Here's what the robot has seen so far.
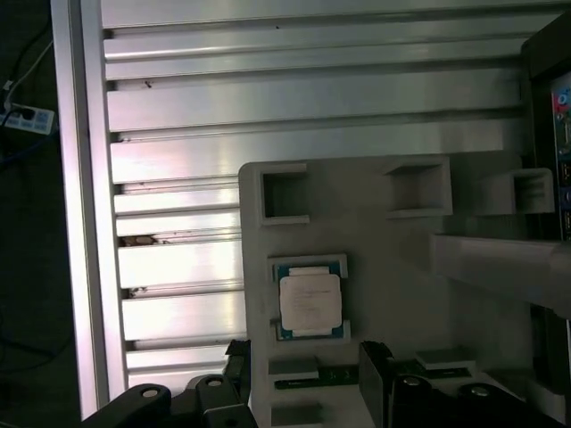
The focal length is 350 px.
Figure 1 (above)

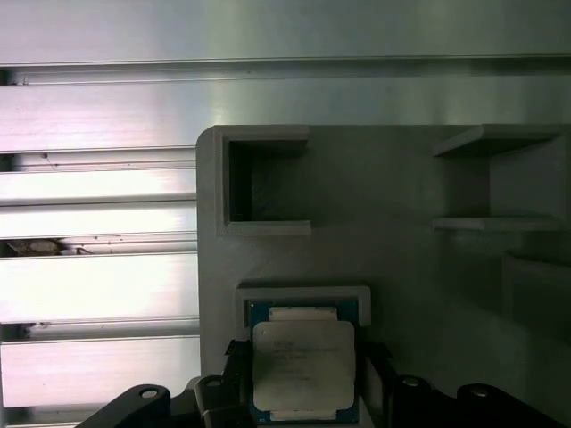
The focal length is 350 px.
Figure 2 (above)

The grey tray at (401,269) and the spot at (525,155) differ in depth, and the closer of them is the spot at (525,155).
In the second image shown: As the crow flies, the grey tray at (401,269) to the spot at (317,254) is 4 cm.
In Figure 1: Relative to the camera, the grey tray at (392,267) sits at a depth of 26 cm.
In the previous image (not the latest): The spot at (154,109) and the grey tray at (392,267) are 21 cm apart.
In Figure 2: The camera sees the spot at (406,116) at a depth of 16 cm.
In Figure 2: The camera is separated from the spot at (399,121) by 16 cm.
